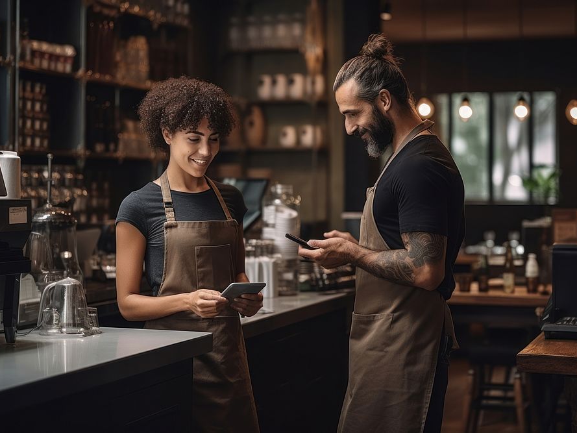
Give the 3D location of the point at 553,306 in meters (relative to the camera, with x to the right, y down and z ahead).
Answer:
(1.00, 0.34, 3.00)

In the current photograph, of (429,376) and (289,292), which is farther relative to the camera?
(289,292)

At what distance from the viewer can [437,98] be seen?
473 inches

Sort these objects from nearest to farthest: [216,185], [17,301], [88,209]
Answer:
[17,301] < [216,185] < [88,209]

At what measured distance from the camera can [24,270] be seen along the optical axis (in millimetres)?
2247

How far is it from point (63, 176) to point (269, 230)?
1.87 metres

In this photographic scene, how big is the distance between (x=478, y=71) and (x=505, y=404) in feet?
22.5

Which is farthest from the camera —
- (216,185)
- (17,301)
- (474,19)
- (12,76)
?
(474,19)

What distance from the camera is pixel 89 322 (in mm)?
2390

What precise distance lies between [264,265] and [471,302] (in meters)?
2.05

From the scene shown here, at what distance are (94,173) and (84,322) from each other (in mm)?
3354

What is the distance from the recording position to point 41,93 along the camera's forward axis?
16.7 ft

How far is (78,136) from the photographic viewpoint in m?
5.29

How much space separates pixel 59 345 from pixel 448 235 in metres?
1.16

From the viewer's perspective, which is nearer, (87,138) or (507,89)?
(87,138)

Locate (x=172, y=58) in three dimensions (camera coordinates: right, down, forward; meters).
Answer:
(-0.93, -1.27, 6.38)

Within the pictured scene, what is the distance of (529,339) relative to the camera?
493 cm

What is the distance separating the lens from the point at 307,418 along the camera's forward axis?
3.57 m

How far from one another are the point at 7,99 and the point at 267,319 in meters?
2.45

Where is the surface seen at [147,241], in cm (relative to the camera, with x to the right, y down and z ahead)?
(-44, 8, 248)

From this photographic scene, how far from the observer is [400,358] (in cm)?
233

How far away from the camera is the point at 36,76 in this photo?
16.8ft
